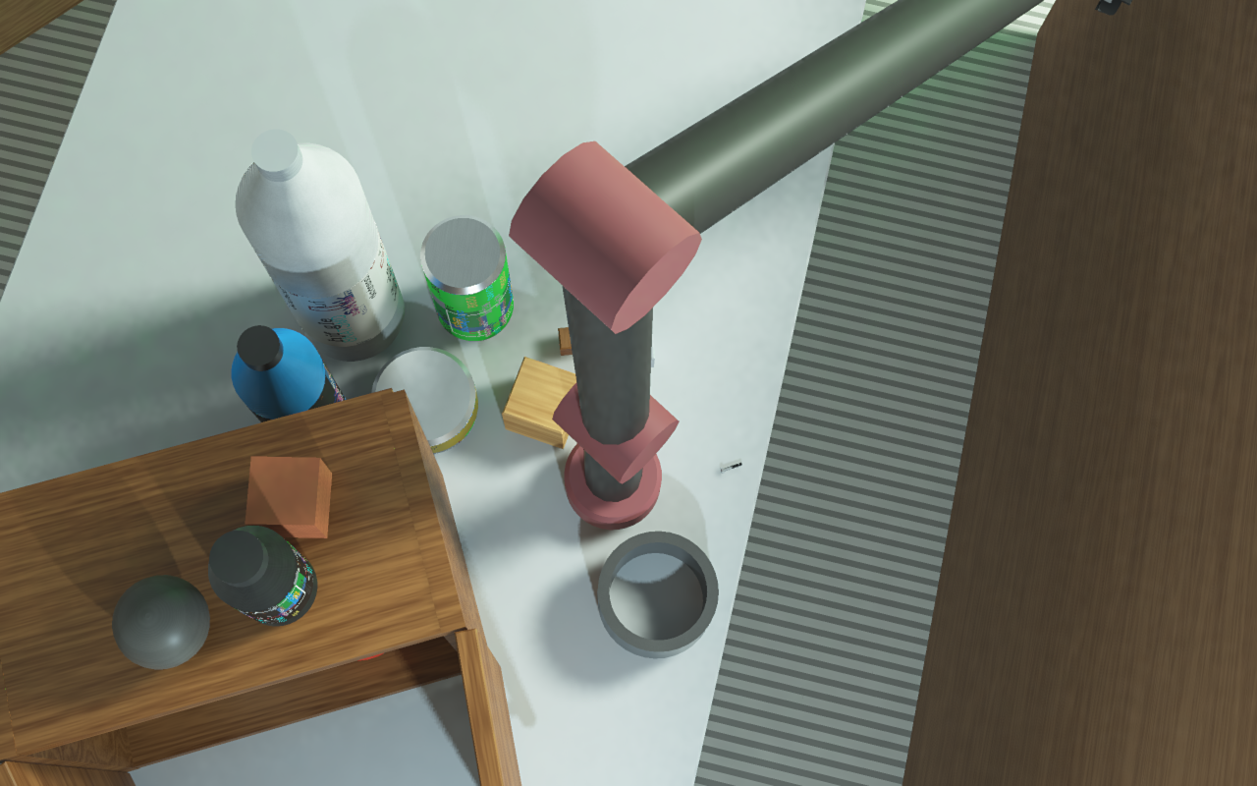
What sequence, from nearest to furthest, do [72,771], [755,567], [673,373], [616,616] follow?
[72,771], [616,616], [673,373], [755,567]

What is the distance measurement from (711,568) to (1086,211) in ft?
2.19

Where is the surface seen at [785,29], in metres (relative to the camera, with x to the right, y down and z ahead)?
(0.142, -0.330, 1.315)

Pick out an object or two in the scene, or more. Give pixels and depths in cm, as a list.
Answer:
- ball [160, 622]: 85.2 cm
- block [290, 495]: 88.8 cm

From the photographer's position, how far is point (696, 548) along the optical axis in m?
1.13

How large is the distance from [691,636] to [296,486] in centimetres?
36.0

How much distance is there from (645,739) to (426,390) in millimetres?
329

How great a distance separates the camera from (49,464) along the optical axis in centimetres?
118.7

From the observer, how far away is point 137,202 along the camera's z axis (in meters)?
1.25

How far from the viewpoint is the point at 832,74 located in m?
0.74

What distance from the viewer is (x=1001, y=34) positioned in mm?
2078

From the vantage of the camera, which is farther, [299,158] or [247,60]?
[247,60]

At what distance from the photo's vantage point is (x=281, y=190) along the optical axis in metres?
0.95

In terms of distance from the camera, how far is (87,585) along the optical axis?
913mm

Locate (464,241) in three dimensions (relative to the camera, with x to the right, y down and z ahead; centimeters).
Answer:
(-12.7, -11.7, 111.9)

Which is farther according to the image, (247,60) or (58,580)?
(247,60)

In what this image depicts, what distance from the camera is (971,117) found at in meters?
2.04

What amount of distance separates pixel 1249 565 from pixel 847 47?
1.370 feet
